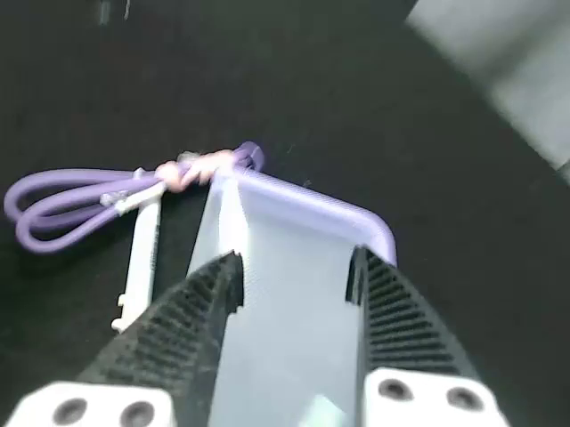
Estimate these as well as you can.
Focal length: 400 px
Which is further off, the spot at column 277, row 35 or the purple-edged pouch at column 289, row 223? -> The spot at column 277, row 35, it's more distant.
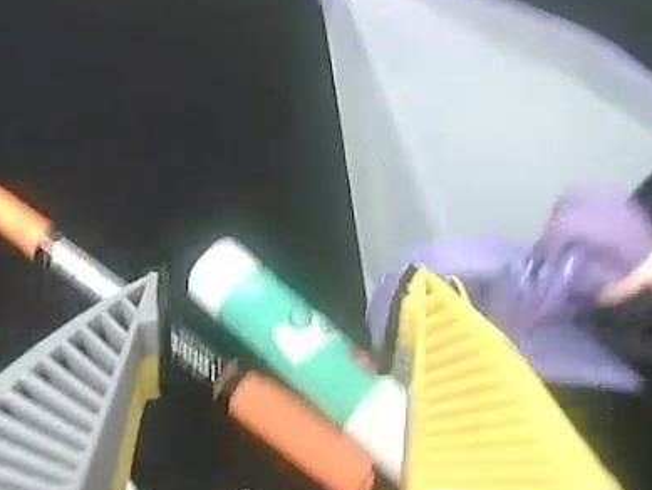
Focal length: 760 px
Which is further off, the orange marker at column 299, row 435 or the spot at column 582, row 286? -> The orange marker at column 299, row 435, it's more distant.
